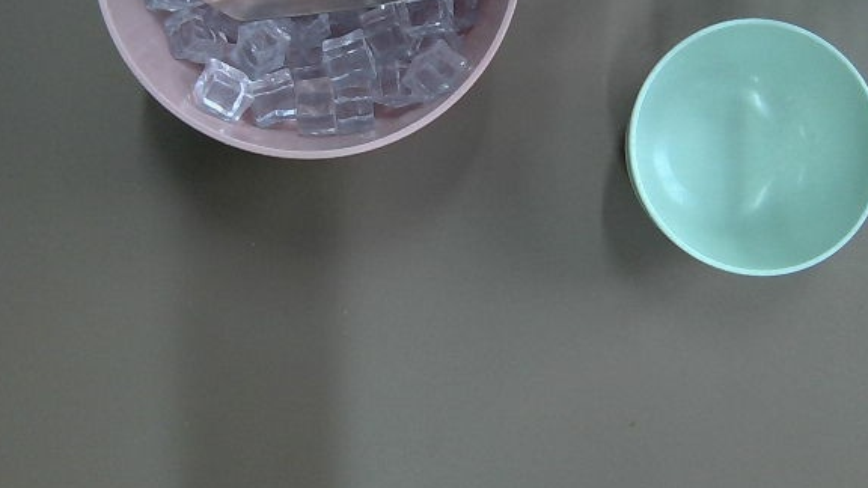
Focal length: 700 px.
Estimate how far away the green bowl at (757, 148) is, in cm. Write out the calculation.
True size ≈ 13.4 cm
Opposite edges: (755, 20), (755, 274)
Size in the image = 274 - 20 = 254 px
Distance = focal length * true size / size in the image = 700 * 13.4 / 254 = 36.9 cm
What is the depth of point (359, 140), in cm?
33.0
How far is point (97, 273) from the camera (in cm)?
39.9
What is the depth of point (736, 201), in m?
0.408
